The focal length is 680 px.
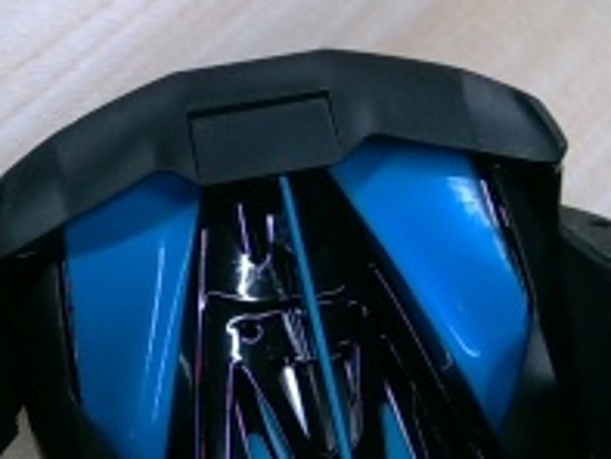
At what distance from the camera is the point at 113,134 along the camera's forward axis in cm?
7.1

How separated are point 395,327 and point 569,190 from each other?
0.194 ft

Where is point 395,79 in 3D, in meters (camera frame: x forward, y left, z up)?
(0.074, -0.010, 0.016)

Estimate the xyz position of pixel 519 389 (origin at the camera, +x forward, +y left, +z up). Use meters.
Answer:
(0.078, -0.023, -0.018)

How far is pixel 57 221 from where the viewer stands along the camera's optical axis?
0.234 feet

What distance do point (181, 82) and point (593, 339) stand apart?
0.055m

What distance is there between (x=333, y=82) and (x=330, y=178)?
1.0cm

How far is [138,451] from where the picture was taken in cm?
7.2

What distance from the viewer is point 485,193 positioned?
78mm

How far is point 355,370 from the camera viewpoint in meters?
0.076

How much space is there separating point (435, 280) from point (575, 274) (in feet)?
0.062

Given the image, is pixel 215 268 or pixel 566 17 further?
pixel 566 17

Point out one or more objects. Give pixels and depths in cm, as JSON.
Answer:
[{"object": "glossy blue-and-black plastic toy car", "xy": [299, 305], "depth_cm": 7.6}]

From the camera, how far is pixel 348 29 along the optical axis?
0.122m

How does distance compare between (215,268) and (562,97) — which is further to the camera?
(562,97)

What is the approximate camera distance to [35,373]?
0.075 meters

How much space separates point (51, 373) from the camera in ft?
0.242

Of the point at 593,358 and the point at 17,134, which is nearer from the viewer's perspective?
the point at 593,358
